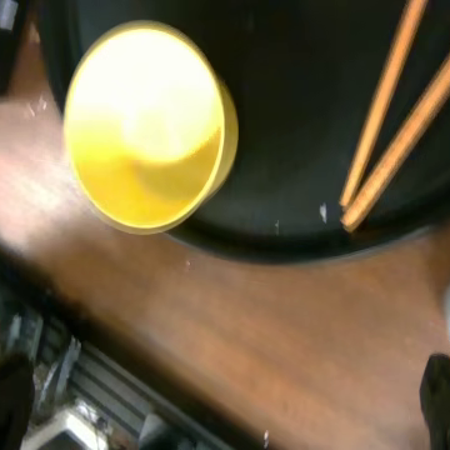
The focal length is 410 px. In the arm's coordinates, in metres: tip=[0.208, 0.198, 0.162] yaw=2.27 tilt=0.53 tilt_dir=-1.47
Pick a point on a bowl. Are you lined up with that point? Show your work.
Bowl: pixel (149, 125)
Going straight down, the gripper lands at: (345, 250)
Gap right in the picture ~ -0.144 m
Gap up in the picture ~ 0.078 m
Picture right, in the arm's axes = (cos(yaw), sin(yaw)) = (cos(2.27), sin(2.27)) = (-0.644, 0.765)
Picture up, in the arm's axes = (-sin(yaw), cos(yaw)) = (-0.765, -0.644)
Move = gap right * picture right + gap up * picture up = -0.144 * (-0.644, 0.765) + 0.078 * (-0.765, -0.644) = (0.033, -0.160) m
Target = tip + move = (0.208, 0.198) + (0.033, -0.160) = (0.241, 0.038) m
Length of the move = sqrt(0.033**2 + (-0.160)**2) = 0.163 m
Lined up (within 0.02 m)? 0.163 >= 0.02, so no
